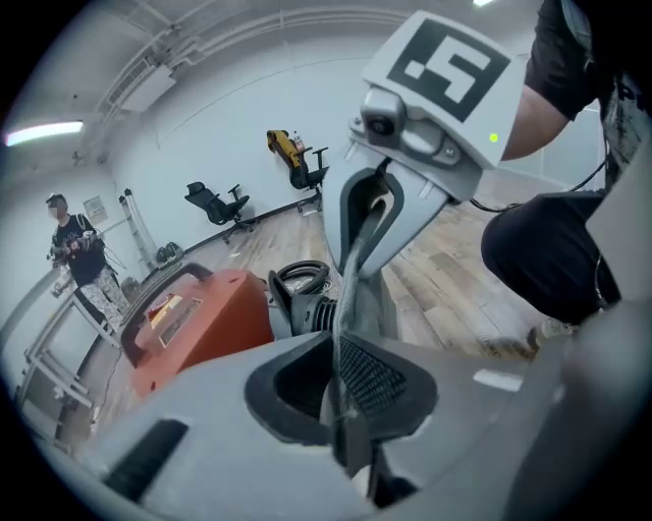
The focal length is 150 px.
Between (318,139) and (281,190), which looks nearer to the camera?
(318,139)

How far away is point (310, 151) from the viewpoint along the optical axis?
2.105m

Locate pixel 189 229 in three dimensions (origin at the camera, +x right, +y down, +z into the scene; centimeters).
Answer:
(-280.9, -56.6, 243.8)

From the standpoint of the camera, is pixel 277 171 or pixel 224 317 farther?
pixel 277 171

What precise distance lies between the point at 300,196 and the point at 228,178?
4.154ft

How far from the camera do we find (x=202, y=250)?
228.7 cm

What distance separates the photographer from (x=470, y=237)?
2.386ft

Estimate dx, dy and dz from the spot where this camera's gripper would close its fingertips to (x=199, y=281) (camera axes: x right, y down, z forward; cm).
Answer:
(-18.8, -2.0, 6.3)

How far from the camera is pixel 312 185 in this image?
6.474ft

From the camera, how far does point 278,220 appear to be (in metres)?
2.142

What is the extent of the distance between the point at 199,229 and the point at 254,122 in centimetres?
220.5

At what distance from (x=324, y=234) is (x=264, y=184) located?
178.6cm

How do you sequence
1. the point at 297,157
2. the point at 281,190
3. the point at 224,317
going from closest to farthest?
the point at 224,317
the point at 297,157
the point at 281,190

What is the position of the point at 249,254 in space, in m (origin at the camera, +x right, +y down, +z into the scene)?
(-0.780, -0.025, 1.388)

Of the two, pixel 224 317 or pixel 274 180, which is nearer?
pixel 224 317

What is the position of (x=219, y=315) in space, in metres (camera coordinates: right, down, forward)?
(-0.085, 0.045, 0.100)

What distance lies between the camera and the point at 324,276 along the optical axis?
69.4cm

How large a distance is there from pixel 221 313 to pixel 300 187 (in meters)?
2.128

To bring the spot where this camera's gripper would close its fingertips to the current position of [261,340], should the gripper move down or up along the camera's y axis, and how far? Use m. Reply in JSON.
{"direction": "down", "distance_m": 0.022}

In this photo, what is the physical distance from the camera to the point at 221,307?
105 mm

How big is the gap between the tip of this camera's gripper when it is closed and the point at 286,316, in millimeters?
49

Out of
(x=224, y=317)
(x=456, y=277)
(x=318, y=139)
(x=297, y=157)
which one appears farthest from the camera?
(x=318, y=139)

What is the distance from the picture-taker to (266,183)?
7.516 feet

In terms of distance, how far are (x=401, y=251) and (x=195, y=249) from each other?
3672 mm

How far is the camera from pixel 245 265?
1.220 metres

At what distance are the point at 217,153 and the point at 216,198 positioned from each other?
2.728 feet

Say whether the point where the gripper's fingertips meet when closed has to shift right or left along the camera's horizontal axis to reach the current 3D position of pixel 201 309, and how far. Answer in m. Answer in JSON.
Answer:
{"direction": "left", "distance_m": 0.126}
